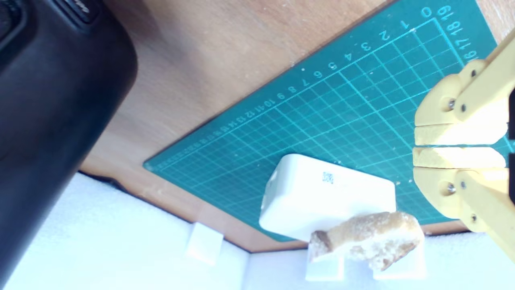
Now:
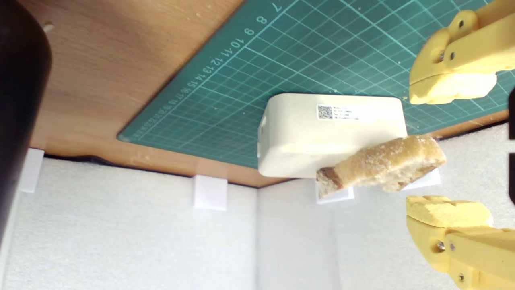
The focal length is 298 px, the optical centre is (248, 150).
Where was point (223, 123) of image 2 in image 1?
[238, 171]
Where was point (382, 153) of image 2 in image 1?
[370, 222]
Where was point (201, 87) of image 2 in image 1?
[230, 133]
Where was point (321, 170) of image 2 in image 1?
[315, 233]
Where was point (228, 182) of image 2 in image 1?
[224, 238]
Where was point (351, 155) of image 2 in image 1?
[344, 221]
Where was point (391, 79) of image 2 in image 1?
[387, 162]
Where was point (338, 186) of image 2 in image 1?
[329, 249]
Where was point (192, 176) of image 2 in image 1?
[192, 222]
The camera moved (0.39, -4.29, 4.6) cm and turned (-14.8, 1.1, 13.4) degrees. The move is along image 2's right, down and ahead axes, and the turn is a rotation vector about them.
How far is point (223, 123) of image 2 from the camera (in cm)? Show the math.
Match in image 1: (238, 171)
Lens distortion: small
With the camera's turn undone = (238, 171) rotated by (14.8, -1.1, -13.4) degrees = (228, 96)
Shift in y = 96 − 123 = -27 px
Pixels from centre = 96 − 150 = -54 px
Depth = (focal length × move down − pixels from centre × move ahead) / shift = (298 × (-4.29) − (-54) × 4.6) / (-27) = (-1278.42 − (-248.4)) / (-27) = -1030.02 / (-27) = 38.1 cm
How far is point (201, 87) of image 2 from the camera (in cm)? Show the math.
Match in image 1: (230, 133)
Lens distortion: small
With the camera's turn undone = (230, 133) rotated by (14.8, -1.1, -13.4) degrees = (210, 59)
Shift in y = 59 − 87 = -28 px
Pixels from centre = 59 − 150 = -91 px
Depth = (focal length × move down − pixels from centre × move ahead) / shift = (298 × (-4.29) − (-91) × 4.6) / (-28) = (-1278.42 − (-418.6)) / (-28) = -859.82 / (-28) = 30.7 cm
